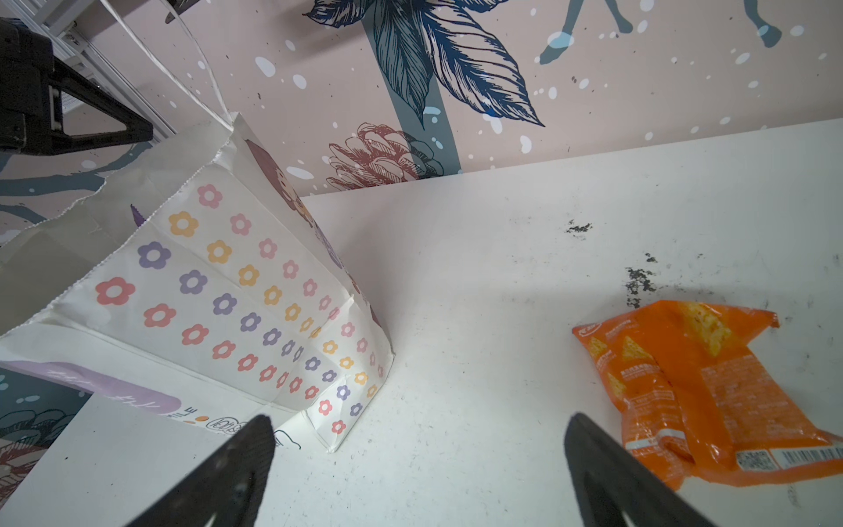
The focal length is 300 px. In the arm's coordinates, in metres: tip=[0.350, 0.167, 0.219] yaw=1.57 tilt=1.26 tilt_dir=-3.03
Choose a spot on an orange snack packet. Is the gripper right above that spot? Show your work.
Orange snack packet: pixel (712, 423)
Going straight down, the gripper lands at: (509, 508)
Offset right in the picture: about 0.139 m
Offset up in the picture: about 0.027 m
Picture right, in the arm's axes = (cos(yaw), sin(yaw)) = (cos(1.57), sin(1.57)) = (0.001, 1.000)
Picture up, in the arm's axes = (-sin(yaw), cos(yaw)) = (-1.000, 0.001)
Move = offset right * picture right + offset up * picture up = 0.139 * (0.001, 1.000) + 0.027 * (-1.000, 0.001) = (-0.027, 0.139) m
New position = tip + move = (0.350, 0.167) + (-0.027, 0.139) = (0.323, 0.306) m
Distance to move = sqrt((-0.027)^2 + 0.139^2) = 0.142 m
Lined up (within 0.02 m)? 0.142 >= 0.02, so no
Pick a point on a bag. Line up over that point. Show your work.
Bag: pixel (185, 302)
Going straight down, the gripper lands at: (509, 508)
Offset right in the picture: about -0.138 m
Offset up in the picture: about 0.075 m
Picture right, in the arm's axes = (cos(yaw), sin(yaw)) = (cos(1.57), sin(1.57)) = (0.001, 1.000)
Picture up, in the arm's axes = (-sin(yaw), cos(yaw)) = (-1.000, 0.001)
Move = offset right * picture right + offset up * picture up = -0.138 * (0.001, 1.000) + 0.075 * (-1.000, 0.001) = (-0.075, -0.138) m
New position = tip + move = (0.350, 0.167) + (-0.075, -0.138) = (0.275, 0.029) m
Distance to move = sqrt((-0.075)^2 + (-0.138)^2) = 0.157 m
Lined up before moving (within 0.02 m)? 0.157 >= 0.02, so no
